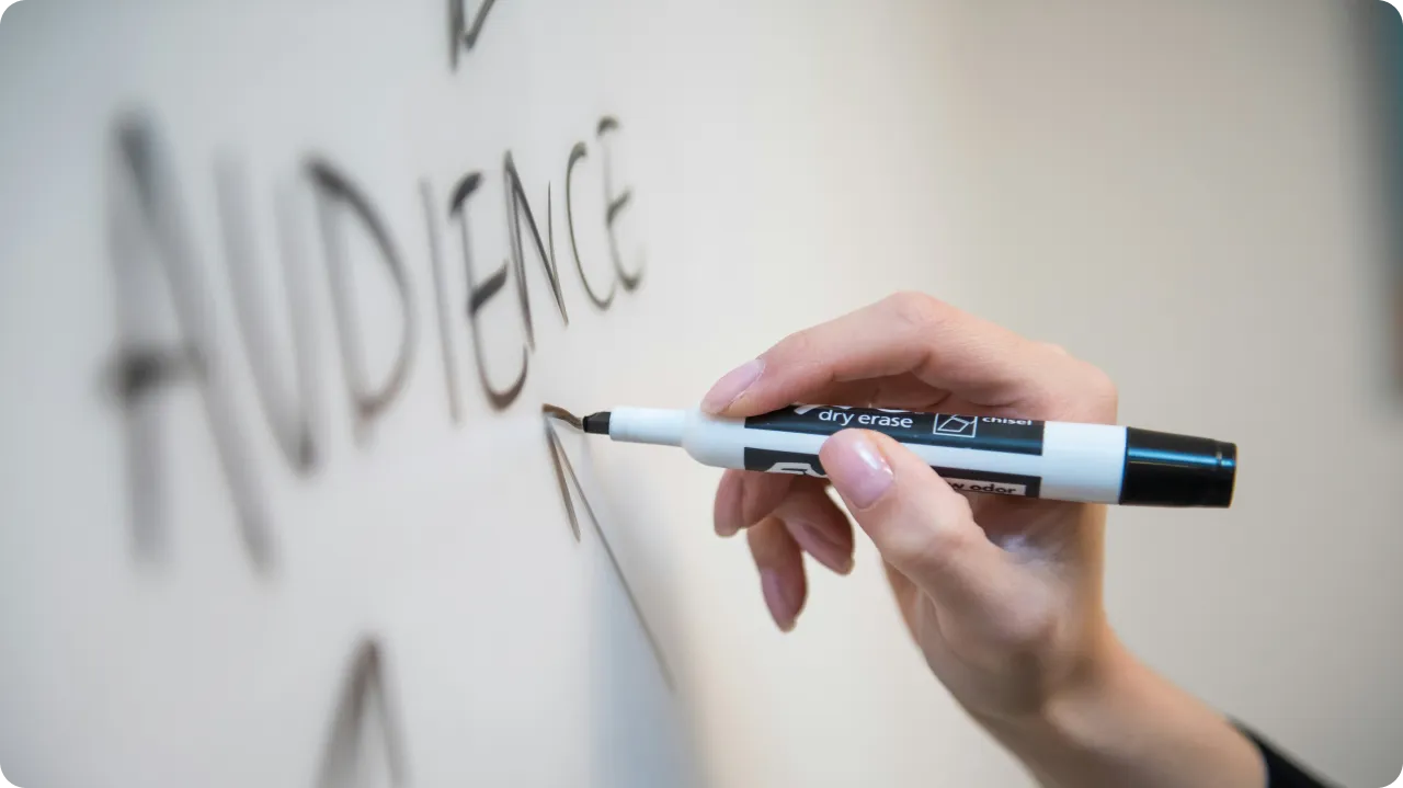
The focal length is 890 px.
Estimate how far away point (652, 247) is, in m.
0.184
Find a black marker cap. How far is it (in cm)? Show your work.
Position in the image: (1177, 470)
Edges: (1126, 466), (1236, 475)
Apparent size = sqrt((1236 - 1126)^2 + (475 - 466)^2) = 110 px
Physical size ≈ 1.8 cm
Depth = focal length * physical size / apparent size = 890 * 1.8 / 110 = 14.6 cm
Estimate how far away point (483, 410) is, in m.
0.139
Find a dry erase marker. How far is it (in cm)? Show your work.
Position in the image: (955, 450)
Edges: (584, 422), (1235, 472)
Apparent size = sqrt((1235 - 584)^2 + (472 - 422)^2) = 653 px
Physical size ≈ 10.8 cm
Depth = focal length * physical size / apparent size = 890 * 10.8 / 653 = 14.7 cm
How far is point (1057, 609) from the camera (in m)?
0.157
